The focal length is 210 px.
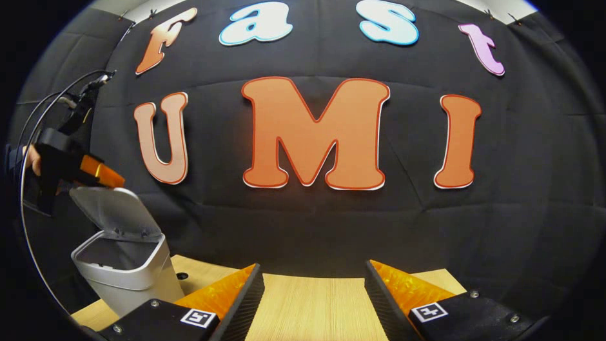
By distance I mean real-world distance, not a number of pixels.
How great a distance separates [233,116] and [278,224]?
0.364 meters

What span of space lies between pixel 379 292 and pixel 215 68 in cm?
66.5

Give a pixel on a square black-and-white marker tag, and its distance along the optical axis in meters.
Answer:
[198, 317], 0.061 meters

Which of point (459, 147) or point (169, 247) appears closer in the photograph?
point (459, 147)

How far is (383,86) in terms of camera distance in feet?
1.468

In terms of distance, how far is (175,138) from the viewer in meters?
0.528

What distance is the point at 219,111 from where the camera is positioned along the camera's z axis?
51.6 centimetres

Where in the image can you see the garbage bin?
[127,274]

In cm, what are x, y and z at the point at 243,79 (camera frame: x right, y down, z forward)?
(-16.3, -28.3, 49.6)

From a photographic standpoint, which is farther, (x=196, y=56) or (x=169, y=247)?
(x=169, y=247)

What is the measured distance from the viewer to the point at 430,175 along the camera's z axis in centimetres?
48.5

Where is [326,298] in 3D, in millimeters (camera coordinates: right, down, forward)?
(72, 446, 517)

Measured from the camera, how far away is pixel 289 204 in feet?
1.798

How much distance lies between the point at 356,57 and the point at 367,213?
18.86 inches

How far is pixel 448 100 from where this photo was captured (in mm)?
432

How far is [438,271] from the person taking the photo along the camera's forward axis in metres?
0.571

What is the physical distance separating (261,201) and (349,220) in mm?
250

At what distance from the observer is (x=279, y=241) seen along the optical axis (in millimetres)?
587

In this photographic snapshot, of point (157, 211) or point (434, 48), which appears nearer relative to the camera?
point (434, 48)
